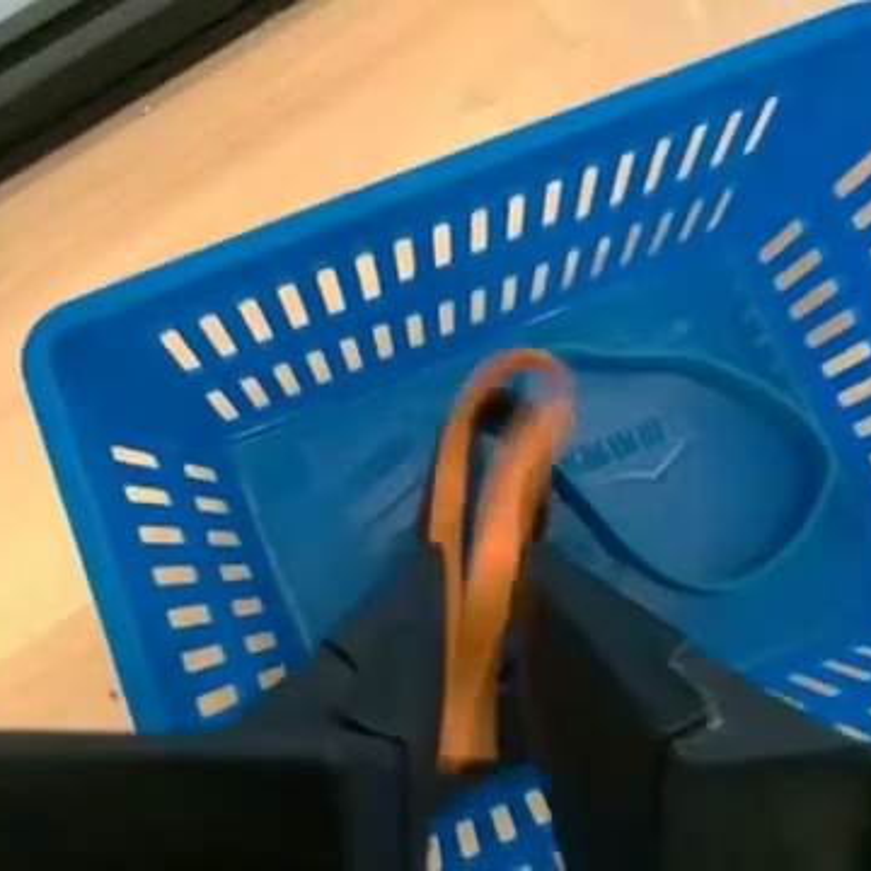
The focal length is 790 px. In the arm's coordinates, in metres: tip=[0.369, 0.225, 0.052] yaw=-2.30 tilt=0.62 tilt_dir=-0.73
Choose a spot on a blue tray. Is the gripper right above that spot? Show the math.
Blue tray: pixel (867, 458)
Spot straight below the gripper: (454, 606)
Gap right in the image ≈ 0.086 m
Gap up in the image ≈ 0.028 m
Image right, in the arm's axes = (cos(yaw), sin(yaw)) = (cos(-2.30), sin(-2.30)) = (-0.666, -0.746)
Image up, in the arm's axes = (-sin(yaw), cos(yaw)) = (0.746, -0.666)
Move = gap right × image right + gap up × image up = 0.086 × (-0.666, -0.746) + 0.028 × (0.746, -0.666) = (-0.036, -0.083) m
New position = tip + move = (0.369, 0.225) + (-0.036, -0.083) = (0.333, 0.142) m
Length of the move = √((-0.036)² + (-0.083)²) = 0.090 m
Lined up (within 0.02 m)? 0.090 ≥ 0.02, so no
